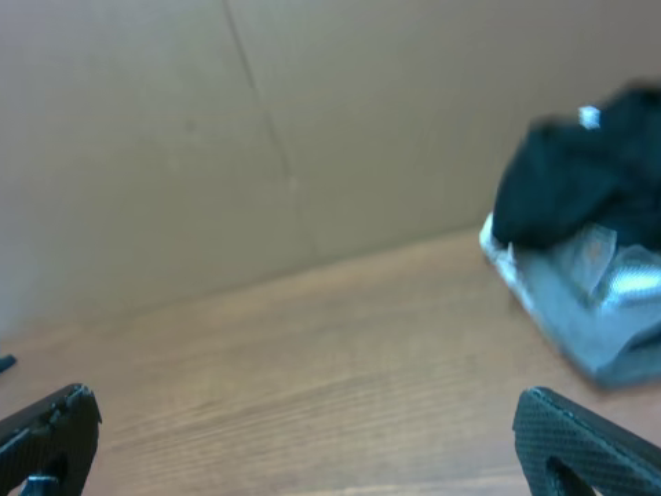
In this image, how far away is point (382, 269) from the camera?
0.615 m

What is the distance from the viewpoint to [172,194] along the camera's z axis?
63.6 centimetres

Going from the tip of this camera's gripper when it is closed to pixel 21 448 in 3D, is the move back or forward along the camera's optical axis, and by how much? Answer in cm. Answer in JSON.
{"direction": "back", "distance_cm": 2.7}

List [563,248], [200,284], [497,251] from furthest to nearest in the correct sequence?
1. [200,284]
2. [497,251]
3. [563,248]

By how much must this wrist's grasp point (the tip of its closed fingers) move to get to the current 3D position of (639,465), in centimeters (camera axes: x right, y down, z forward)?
(4.9, -0.4, -3.0)

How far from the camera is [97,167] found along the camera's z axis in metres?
0.616

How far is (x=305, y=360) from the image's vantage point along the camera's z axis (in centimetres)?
48.4

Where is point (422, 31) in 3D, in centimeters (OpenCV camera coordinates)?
(10.9, -25.9, 53.6)

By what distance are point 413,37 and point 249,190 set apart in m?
0.290

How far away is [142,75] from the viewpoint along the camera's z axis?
1.834ft

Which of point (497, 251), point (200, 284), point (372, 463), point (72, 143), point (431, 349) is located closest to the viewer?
point (372, 463)

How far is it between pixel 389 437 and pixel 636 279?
0.225m

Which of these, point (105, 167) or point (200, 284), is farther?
point (200, 284)

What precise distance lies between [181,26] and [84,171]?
25.0 cm

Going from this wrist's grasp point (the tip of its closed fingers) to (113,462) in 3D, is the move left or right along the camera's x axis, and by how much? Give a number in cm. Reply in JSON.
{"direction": "left", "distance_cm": 20.7}

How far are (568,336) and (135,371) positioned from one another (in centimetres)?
49.2

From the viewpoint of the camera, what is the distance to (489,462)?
32.0cm

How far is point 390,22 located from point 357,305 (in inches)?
13.39

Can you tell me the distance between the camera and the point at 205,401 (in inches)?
18.46

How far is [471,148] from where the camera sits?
0.599 meters

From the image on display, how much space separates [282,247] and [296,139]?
16.4cm

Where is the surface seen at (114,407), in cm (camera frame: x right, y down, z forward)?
(-25.2, 18.6, 50.6)

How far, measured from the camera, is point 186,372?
20.75 inches

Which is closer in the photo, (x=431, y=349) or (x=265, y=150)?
(x=431, y=349)

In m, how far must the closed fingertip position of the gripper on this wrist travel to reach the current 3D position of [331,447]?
0.304

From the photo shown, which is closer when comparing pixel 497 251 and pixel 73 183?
pixel 497 251

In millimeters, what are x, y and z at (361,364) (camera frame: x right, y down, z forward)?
(31, 117, 451)
